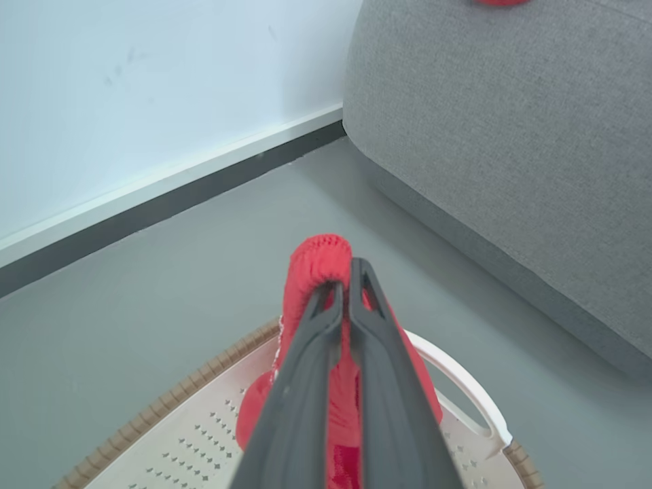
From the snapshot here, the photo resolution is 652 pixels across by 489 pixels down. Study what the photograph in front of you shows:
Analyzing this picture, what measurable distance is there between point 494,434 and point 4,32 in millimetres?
488

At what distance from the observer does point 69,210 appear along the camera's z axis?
39.4cm

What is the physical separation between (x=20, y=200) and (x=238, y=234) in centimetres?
23.4

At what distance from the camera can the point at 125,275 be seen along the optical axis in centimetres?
40.0

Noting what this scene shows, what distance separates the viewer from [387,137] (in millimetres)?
382

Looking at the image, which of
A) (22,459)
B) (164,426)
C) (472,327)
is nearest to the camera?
(164,426)

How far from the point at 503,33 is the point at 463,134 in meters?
0.084

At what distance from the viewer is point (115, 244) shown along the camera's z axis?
1.389ft

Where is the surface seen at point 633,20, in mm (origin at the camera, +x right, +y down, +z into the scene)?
(210, -155, 206)

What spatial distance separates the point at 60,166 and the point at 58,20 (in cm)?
14.4

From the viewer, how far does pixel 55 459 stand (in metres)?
0.280

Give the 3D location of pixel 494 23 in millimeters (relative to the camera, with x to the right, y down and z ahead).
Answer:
(135, -178, 258)

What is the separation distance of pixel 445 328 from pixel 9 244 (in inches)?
19.92

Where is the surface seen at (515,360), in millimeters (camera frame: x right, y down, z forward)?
(224, 136, 367)

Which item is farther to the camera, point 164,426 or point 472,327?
point 472,327

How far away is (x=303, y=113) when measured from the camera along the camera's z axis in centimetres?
54.2

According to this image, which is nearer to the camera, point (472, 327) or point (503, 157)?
point (503, 157)

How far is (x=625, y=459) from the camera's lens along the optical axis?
30.3cm

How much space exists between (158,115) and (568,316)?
51.4 cm

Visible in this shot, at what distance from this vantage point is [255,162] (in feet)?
1.671

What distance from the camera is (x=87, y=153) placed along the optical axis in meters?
0.376

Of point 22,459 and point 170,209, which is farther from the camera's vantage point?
point 170,209

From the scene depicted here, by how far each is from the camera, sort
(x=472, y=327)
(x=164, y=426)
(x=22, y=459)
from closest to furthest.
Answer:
1. (x=164, y=426)
2. (x=22, y=459)
3. (x=472, y=327)
